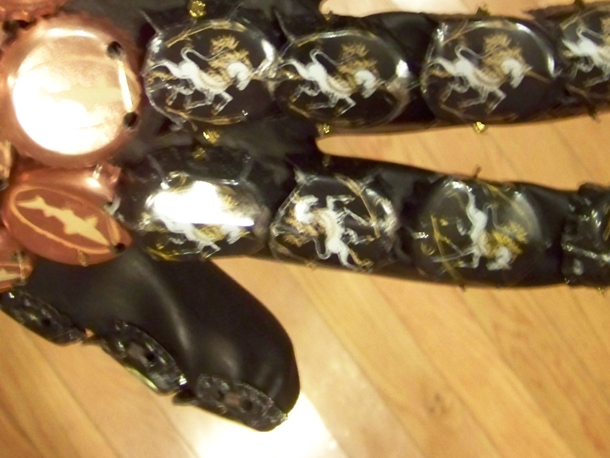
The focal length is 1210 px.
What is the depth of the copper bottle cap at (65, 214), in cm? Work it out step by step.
Edges: (3, 223), (119, 223)
Physical size: about 2.4 cm
Size in the image = 119 - 3 = 116 px
Depth = focal length * physical size / size in the image = 1210 * 2.4 / 116 = 25.0 cm
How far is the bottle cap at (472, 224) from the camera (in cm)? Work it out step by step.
Edges: (410, 241), (551, 241)
Physical size: about 2.9 cm
Size in the image = 551 - 410 = 141 px
Depth = focal length * physical size / size in the image = 1210 * 2.9 / 141 = 24.9 cm
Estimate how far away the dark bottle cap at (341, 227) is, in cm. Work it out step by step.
Edges: (272, 223), (396, 241)
Physical size: about 2.6 cm
Size in the image = sqrt((396 - 272)^2 + (241 - 223)^2) = 125 px
Depth = focal length * physical size / size in the image = 1210 * 2.6 / 125 = 25.2 cm
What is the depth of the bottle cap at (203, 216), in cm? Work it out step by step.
Edges: (116, 215), (271, 215)
Physical size: about 3.1 cm
Size in the image = 271 - 116 = 155 px
Depth = focal length * physical size / size in the image = 1210 * 3.1 / 155 = 24.2 cm
